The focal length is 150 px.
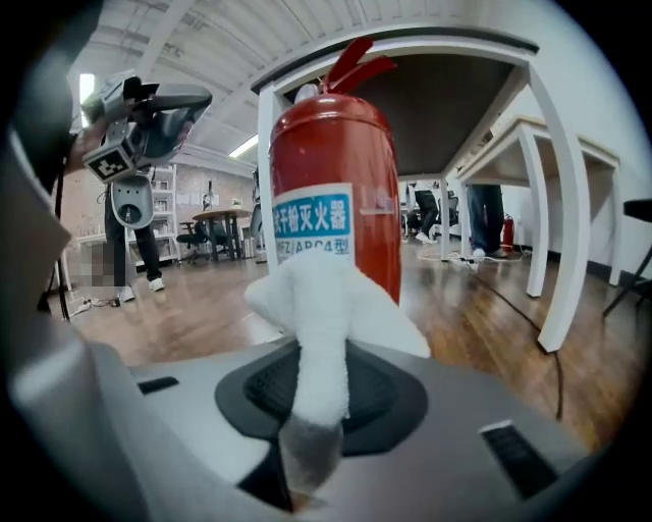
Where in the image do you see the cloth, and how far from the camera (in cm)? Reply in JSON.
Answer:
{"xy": [321, 326], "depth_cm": 9.8}

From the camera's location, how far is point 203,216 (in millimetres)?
1919

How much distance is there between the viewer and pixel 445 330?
14.09 inches

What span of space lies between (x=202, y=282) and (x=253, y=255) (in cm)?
159.4

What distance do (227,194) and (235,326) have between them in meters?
4.859

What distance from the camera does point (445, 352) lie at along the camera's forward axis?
28.4 cm

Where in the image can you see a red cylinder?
(332, 193)

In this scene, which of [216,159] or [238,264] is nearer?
[238,264]

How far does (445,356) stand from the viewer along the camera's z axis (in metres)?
0.273

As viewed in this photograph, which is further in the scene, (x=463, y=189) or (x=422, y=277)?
(x=463, y=189)

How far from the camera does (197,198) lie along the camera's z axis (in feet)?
10.309

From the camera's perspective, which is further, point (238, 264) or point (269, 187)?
point (238, 264)

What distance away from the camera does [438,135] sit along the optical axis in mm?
522

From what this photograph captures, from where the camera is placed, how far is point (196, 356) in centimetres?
32.5

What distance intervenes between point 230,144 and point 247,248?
3117 mm

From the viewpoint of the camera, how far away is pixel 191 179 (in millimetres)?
2937

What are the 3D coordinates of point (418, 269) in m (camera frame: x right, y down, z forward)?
(0.664, 0.075, 1.006)

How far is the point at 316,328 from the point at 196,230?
3.427m

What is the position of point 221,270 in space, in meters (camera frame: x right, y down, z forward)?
(-1.210, 0.132, 1.587)
